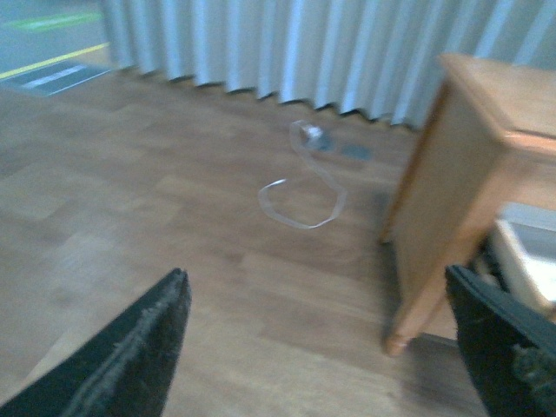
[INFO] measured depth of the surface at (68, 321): 71 cm
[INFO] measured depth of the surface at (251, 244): 97 cm
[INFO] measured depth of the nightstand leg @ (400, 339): 67 cm
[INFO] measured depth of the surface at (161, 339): 9 cm
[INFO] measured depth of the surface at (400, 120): 173 cm
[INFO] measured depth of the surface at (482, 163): 46 cm
